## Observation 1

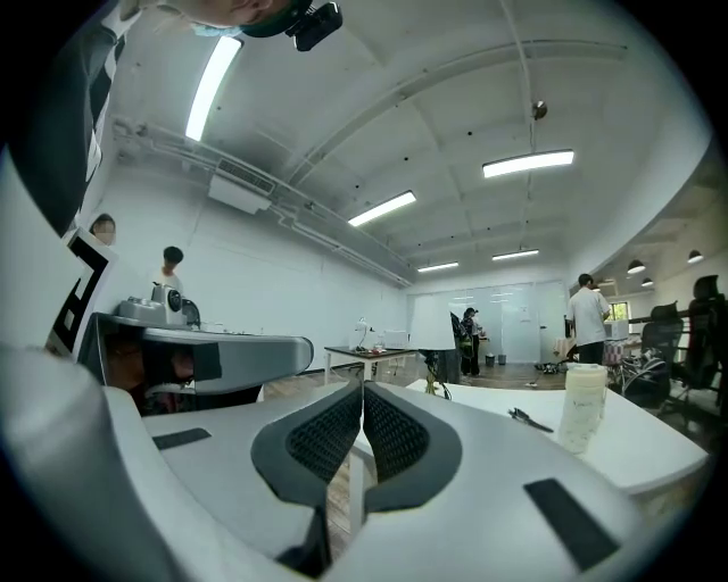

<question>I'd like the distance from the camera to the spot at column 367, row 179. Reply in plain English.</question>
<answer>Approximately 269cm.</answer>
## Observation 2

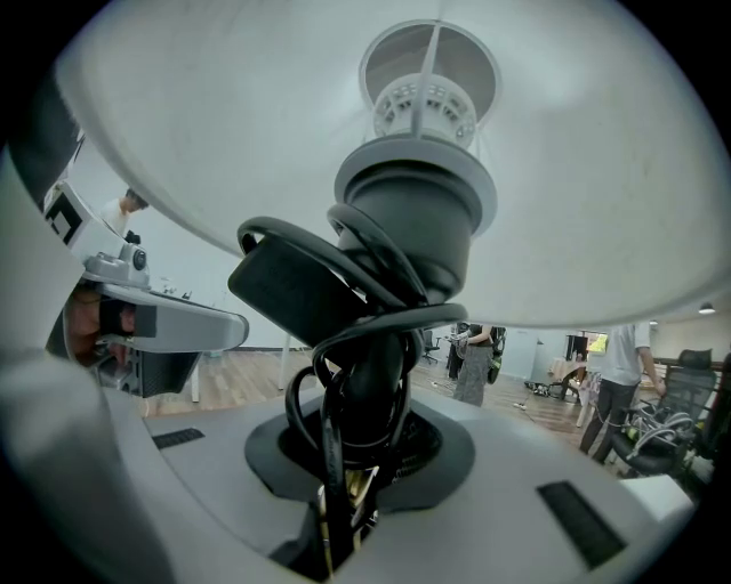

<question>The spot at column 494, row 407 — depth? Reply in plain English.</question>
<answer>I'd estimate 191cm.</answer>
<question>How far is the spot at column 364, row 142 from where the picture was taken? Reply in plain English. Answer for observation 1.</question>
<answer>Estimated at 198cm.</answer>
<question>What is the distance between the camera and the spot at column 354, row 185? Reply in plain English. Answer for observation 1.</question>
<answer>283cm.</answer>
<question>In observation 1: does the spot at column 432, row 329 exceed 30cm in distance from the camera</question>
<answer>yes</answer>
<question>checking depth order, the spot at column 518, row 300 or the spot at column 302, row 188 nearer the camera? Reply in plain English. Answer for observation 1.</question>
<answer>It's the spot at column 302, row 188.</answer>
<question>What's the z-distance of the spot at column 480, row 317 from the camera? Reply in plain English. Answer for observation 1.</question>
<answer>453cm from the camera.</answer>
